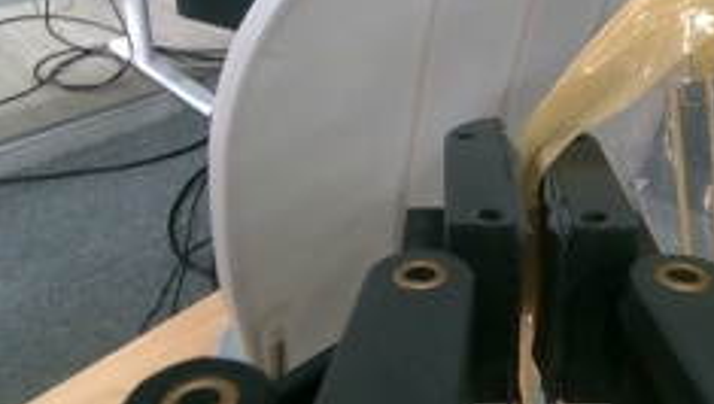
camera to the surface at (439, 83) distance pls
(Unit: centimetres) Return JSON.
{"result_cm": 14.8}
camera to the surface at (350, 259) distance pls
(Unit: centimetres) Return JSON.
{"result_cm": 16.8}
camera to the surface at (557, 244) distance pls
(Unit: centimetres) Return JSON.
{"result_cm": 8.3}
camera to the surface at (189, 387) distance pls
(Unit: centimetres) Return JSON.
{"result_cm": 6.6}
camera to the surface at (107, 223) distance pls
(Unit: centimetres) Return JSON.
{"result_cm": 151.0}
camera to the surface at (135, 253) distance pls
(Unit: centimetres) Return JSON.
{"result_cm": 144.5}
